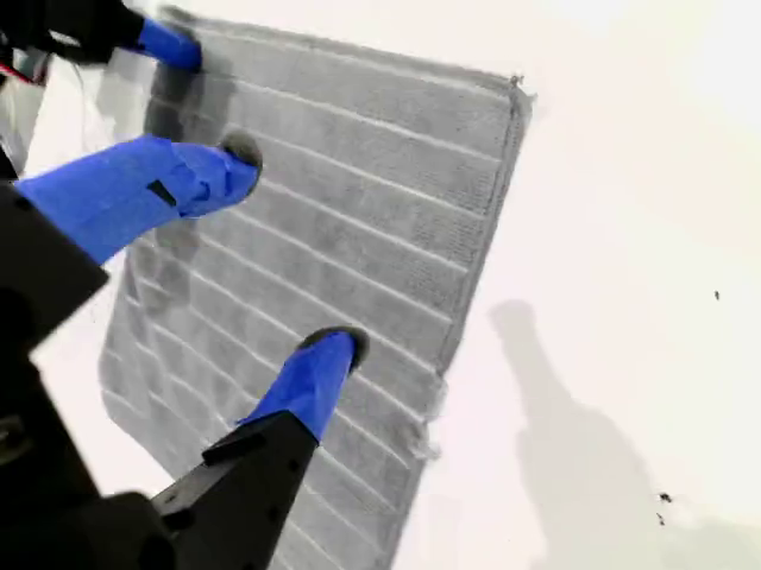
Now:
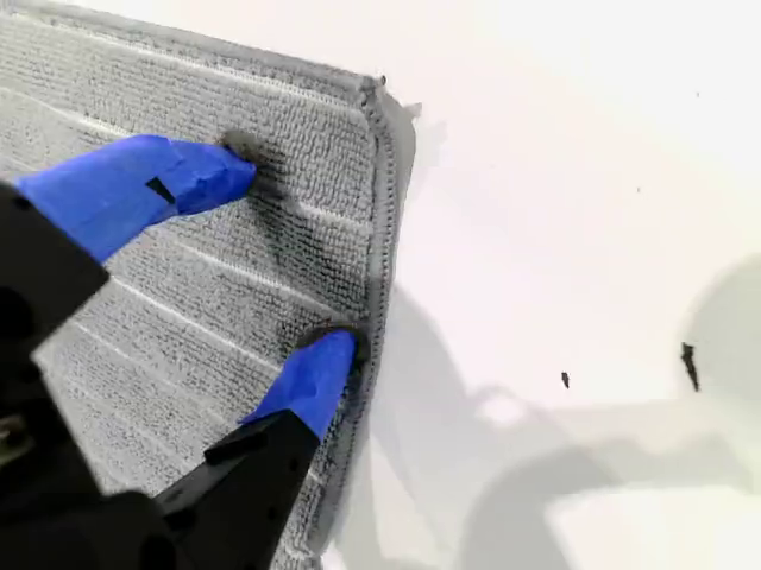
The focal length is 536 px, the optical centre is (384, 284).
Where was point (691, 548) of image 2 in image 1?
out of view
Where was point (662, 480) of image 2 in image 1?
out of view
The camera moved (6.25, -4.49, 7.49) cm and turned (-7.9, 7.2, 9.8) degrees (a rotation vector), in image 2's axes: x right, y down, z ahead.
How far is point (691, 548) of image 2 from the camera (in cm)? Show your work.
Same point in image 1: out of view, so can't triangulate
Estimated depth ~ 11.5 cm
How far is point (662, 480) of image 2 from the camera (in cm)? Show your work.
Same point in image 1: out of view, so can't triangulate
Estimated depth ~ 11.4 cm
